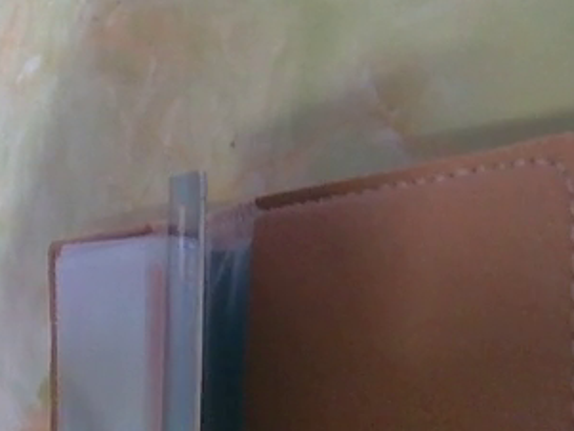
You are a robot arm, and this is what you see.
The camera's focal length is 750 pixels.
I need to know: is the surface at (x=61, y=178) over 6 inches from the camera? Write 1 for yes and 0 for no.

1

Are the camera and the surface at (x=248, y=174) separated by more than 2.9 inches? Write 1 for yes and 0 for no.

1

For the surface at (x=513, y=142) and the surface at (x=256, y=397), which is farther from the camera? Reply in plain English.

That's the surface at (x=256, y=397).

Distance of the surface at (x=206, y=84) from camera < 3 inches? Write 1 for yes and 0 for no.

0

Distance of the surface at (x=553, y=128) from camera < 2 inches? Write 1 for yes and 0 for no.

0

